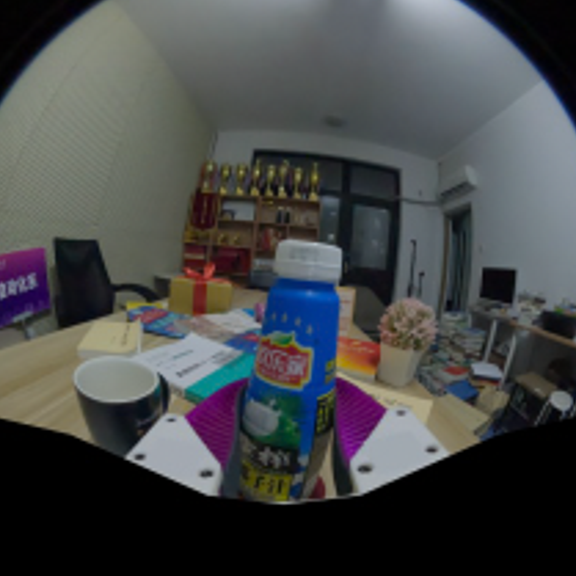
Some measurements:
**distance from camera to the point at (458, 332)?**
1.856 meters.

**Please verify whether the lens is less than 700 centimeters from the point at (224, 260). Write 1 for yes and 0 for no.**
1

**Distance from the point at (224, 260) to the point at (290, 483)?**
3.252 meters.

